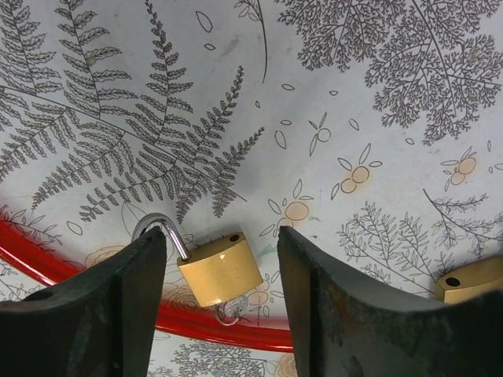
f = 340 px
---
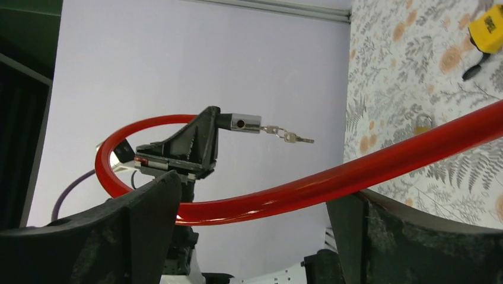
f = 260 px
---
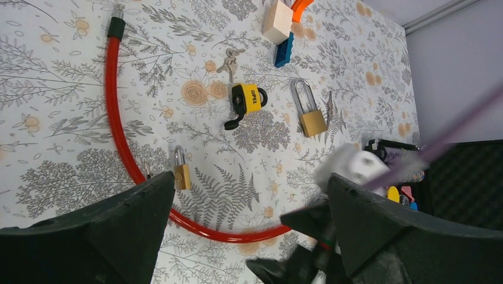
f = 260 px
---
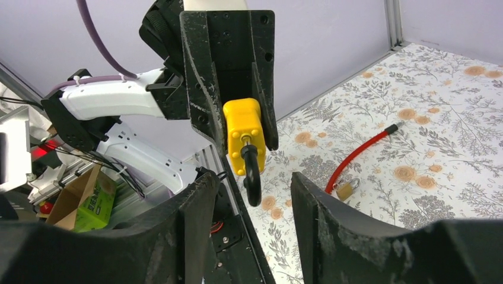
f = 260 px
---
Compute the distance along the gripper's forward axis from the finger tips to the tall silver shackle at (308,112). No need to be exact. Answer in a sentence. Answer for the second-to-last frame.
Looking down the gripper's axis, the fingertips are behind the tall silver shackle at (308,112) by 295 mm.
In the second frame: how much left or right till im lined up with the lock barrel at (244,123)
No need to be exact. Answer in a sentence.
For the fingers to line up with the lock barrel at (244,123), the hand should shift 12 mm to the left.
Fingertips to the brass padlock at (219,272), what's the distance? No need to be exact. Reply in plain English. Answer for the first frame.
Distance from the fingertips to the brass padlock at (219,272): 31 mm.
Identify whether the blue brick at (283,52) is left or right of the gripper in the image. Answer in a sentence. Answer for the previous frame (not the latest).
To grasp the blue brick at (283,52), the jaws have to slide right.
